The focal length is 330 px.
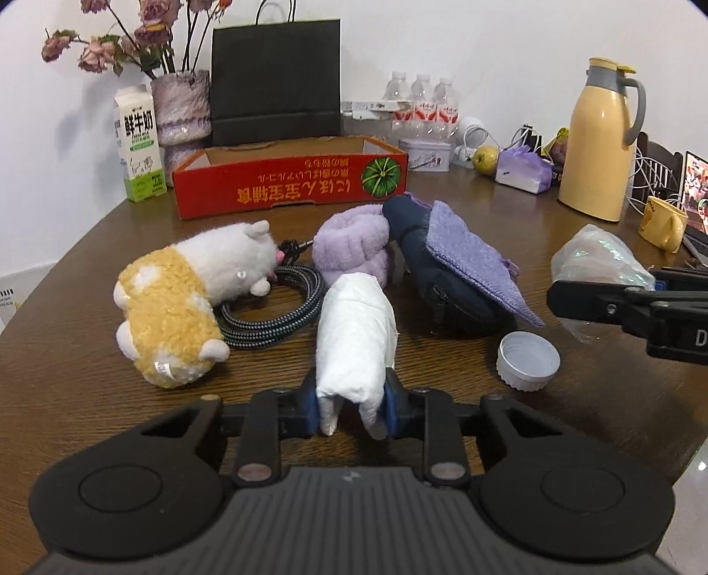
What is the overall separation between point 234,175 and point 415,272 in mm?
299

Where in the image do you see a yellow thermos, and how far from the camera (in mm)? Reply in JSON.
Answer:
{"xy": [598, 142], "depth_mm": 410}

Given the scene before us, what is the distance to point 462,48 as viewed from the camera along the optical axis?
624 mm

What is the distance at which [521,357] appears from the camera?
0.187 m

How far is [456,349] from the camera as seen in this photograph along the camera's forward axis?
0.669 ft

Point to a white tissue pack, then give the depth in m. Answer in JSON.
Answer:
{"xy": [356, 327], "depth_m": 0.136}

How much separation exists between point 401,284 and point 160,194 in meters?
0.533

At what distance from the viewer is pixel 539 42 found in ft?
2.044

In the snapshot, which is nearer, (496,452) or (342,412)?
(496,452)

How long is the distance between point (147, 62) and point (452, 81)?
0.676 m

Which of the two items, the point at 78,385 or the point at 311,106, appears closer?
the point at 78,385

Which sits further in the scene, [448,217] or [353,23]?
[353,23]

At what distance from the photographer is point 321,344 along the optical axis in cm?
13.7

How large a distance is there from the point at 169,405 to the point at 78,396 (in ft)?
0.250

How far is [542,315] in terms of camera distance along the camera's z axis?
0.233m

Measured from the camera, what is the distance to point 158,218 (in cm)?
42.5

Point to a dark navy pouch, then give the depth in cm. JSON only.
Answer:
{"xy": [443, 283], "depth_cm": 18.5}

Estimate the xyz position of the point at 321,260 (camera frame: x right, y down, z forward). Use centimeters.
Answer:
(-2.1, -2.4, 22.9)

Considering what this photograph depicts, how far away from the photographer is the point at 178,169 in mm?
383

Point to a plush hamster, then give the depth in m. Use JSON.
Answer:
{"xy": [186, 292], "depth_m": 0.169}

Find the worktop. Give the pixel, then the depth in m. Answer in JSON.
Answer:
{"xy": [80, 266], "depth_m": 0.307}

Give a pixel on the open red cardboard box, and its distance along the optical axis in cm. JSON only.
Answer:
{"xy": [290, 186], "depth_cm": 41.4}

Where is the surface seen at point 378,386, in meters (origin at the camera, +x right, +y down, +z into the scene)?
(0.010, 0.034, 0.118)
